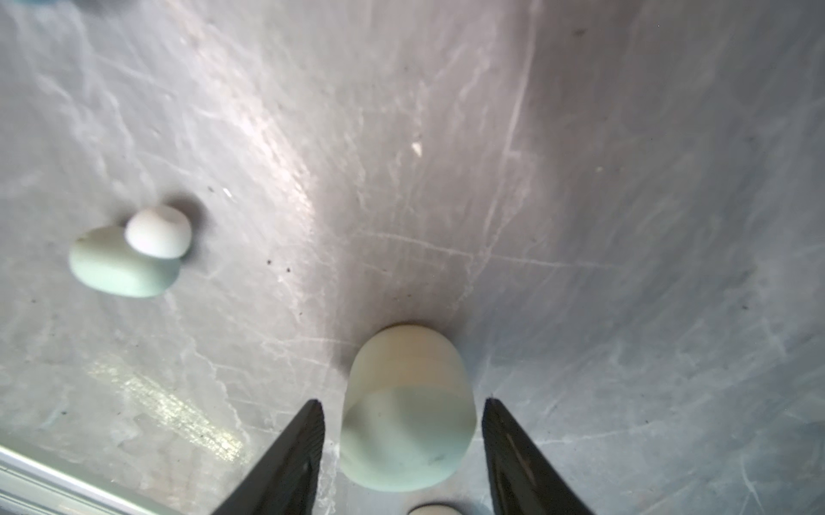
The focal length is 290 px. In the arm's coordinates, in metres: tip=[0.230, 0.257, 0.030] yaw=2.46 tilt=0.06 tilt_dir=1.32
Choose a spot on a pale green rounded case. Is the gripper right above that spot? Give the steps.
Pale green rounded case: at (406, 415)
Where the gripper would land: (398, 368)
Gap right in the picture ≈ 0.002 m
Gap up in the picture ≈ 0.018 m (measured parallel to the ground, though from here the point appears below the landing spot)
Picture right, in the arm's axes = (cos(yaw), sin(yaw)) = (cos(2.46), sin(2.46)) = (-0.777, 0.630)
Picture up, in the arm's axes = (-sin(yaw), cos(yaw)) = (-0.630, -0.777)
Move = gap right × picture right + gap up × picture up = 0.002 × (-0.777, 0.630) + 0.018 × (-0.630, -0.777) = (-0.013, -0.013) m
Goal = tip + move = (0.230, 0.257) + (-0.013, -0.013) = (0.217, 0.244) m
Distance to move = √((-0.013)² + (-0.013)²) = 0.018 m
Lined up (within 0.02 m)? 0.018 < 0.02, so yes
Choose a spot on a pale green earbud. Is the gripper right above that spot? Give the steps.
Pale green earbud: at (129, 256)
Where the gripper would land: (398, 368)
Gap right in the picture ≈ -0.063 m
Gap up in the picture ≈ 0.056 m
Picture right, in the arm's axes = (cos(yaw), sin(yaw)) = (cos(2.46), sin(2.46)) = (-0.777, 0.630)
Picture up, in the arm's axes = (-sin(yaw), cos(yaw)) = (-0.630, -0.777)
Move = gap right × picture right + gap up × picture up = -0.063 × (-0.777, 0.630) + 0.056 × (-0.630, -0.777) = (0.014, -0.083) m
Goal = tip + move = (0.230, 0.257) + (0.014, -0.083) = (0.244, 0.174) m
Distance to move = √(0.014² + (-0.083)²) = 0.084 m
Lined up (within 0.02 m)? 0.084 ≥ 0.02, so no
